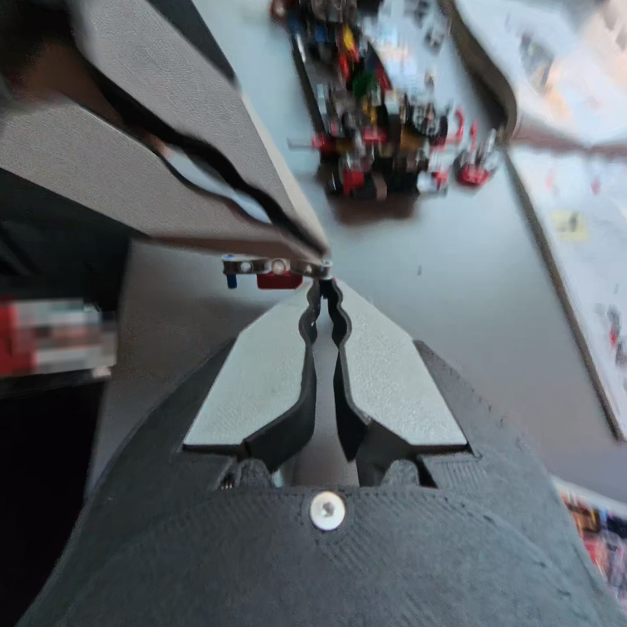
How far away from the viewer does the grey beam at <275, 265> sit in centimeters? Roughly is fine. approximately 12 centimetres
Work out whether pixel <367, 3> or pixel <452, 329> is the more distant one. pixel <367, 3>
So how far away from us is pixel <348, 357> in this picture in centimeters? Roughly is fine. approximately 9 centimetres
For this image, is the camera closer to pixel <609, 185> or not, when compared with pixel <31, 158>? nope
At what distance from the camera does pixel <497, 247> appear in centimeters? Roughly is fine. approximately 22 centimetres
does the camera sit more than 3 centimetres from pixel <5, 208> yep
